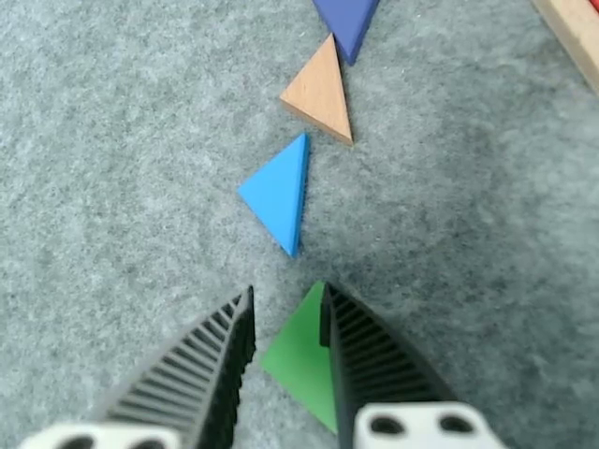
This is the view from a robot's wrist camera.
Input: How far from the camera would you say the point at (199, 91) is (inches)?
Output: 6.5 inches.
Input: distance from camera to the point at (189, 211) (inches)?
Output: 6.1 inches.
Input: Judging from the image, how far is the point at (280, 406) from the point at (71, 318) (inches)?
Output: 3.4 inches.
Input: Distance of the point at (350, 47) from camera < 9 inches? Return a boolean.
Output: True
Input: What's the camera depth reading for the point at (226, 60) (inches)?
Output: 6.5 inches.
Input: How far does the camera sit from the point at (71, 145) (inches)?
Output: 7.0 inches.
